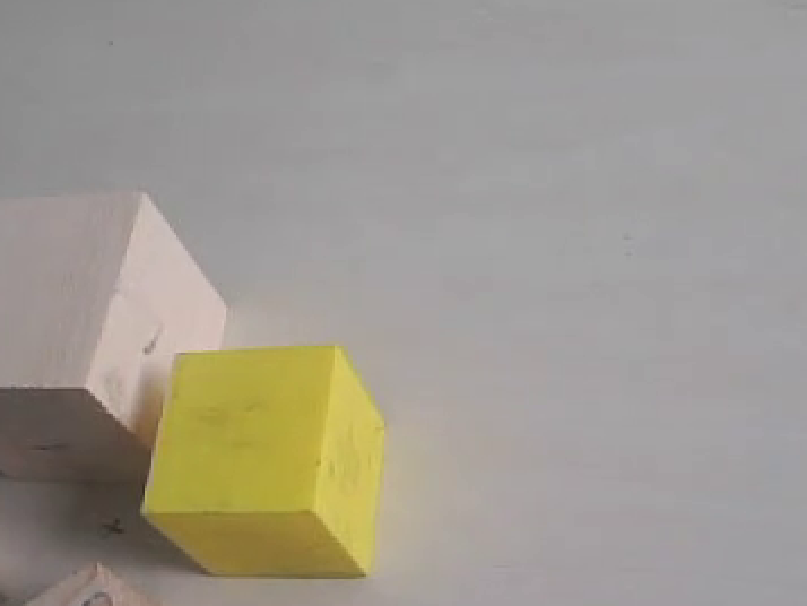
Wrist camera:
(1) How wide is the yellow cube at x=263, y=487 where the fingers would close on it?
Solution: 8.0 cm, roughly.
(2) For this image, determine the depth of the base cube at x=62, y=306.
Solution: 37.9 cm.
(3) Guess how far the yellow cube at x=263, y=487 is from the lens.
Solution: 34.4 cm from the camera.
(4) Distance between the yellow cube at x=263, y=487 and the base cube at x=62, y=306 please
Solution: They're about 9.9 cm apart.
